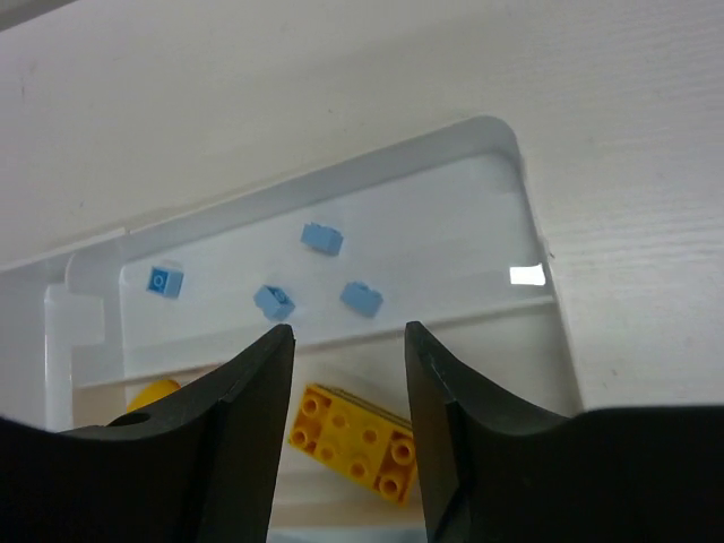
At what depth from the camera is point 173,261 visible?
11.01 inches

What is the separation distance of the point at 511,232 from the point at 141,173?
24.7cm

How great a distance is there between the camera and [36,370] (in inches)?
12.19

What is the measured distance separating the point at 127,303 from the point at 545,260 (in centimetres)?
25.5

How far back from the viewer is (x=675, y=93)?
0.19 meters

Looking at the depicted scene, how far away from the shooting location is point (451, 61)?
0.23 m

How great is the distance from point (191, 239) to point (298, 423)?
0.13m

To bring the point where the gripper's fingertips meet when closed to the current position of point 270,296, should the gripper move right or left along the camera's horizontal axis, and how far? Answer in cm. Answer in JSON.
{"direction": "left", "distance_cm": 4.3}

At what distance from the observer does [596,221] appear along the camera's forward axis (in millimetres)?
196

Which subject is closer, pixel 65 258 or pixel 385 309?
pixel 385 309

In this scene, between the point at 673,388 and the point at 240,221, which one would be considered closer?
the point at 673,388

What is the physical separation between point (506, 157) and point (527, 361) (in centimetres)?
9.5

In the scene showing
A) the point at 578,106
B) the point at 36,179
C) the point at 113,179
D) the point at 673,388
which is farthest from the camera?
the point at 36,179

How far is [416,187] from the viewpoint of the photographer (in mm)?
227

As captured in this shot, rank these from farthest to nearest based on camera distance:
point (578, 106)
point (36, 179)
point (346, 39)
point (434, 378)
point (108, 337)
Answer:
point (36, 179), point (108, 337), point (346, 39), point (578, 106), point (434, 378)

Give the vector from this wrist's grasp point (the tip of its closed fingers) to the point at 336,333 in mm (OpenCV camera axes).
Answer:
(-9, 11, 84)

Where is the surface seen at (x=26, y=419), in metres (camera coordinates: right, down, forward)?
(-0.228, 0.097, 0.298)

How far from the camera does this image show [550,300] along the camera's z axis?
0.638 feet

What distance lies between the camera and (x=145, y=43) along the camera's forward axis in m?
0.32

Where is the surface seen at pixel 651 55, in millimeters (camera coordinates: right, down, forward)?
(127, -97, 196)

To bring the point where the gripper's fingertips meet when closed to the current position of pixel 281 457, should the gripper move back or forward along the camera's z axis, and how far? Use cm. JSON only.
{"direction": "back", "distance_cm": 3.5}

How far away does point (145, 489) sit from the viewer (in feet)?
0.17

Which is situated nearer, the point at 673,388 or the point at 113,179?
the point at 673,388

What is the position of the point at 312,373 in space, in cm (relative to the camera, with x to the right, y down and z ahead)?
(-2.7, 5.2, 23.6)

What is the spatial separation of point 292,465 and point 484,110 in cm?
20.7

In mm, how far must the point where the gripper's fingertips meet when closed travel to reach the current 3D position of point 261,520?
66

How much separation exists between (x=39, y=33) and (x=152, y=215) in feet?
0.72
